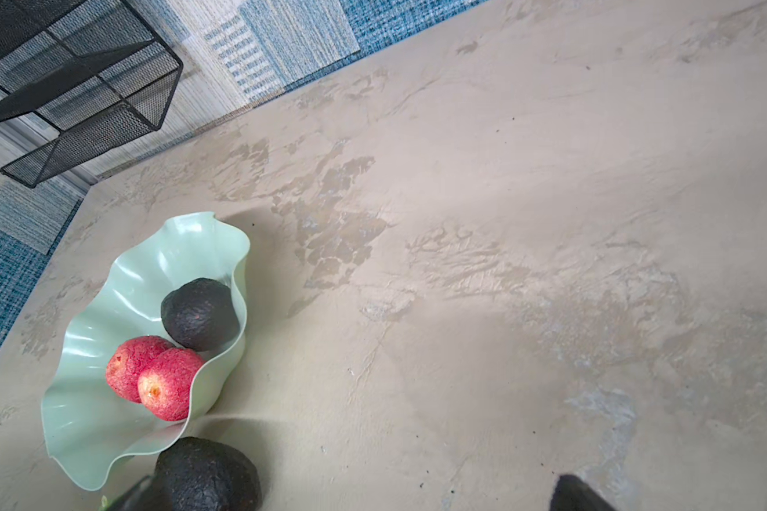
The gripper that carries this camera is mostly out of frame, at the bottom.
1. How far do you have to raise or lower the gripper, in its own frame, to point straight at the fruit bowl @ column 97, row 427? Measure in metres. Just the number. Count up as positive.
-0.174
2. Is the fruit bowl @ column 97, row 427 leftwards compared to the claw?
Yes
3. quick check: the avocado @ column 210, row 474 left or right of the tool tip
left
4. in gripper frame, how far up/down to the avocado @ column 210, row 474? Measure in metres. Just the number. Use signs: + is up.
-0.126
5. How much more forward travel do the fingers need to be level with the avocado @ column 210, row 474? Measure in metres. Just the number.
0.108
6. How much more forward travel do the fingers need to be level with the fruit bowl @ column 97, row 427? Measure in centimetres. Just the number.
19.1
